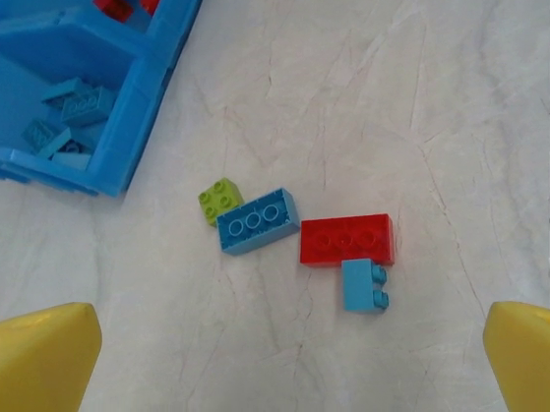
Prompt: I'd like the real length of the red lego at column 330, row 240, please. I need it in m.
Response: 0.064 m

Prompt: Is the red lego at column 330, row 240's width bigger than 0.07 m?
Response: no

Prompt: The blue lego at column 267, row 219 width, in m?
Response: 0.035 m

Prompt: Give me the longest visible dimension of the blue lego at column 267, row 219. I need it in m.
Response: 0.067 m

Prompt: Please report the distance between the lens and the small light blue brick at column 83, row 109. I need it in m.
Response: 0.454 m

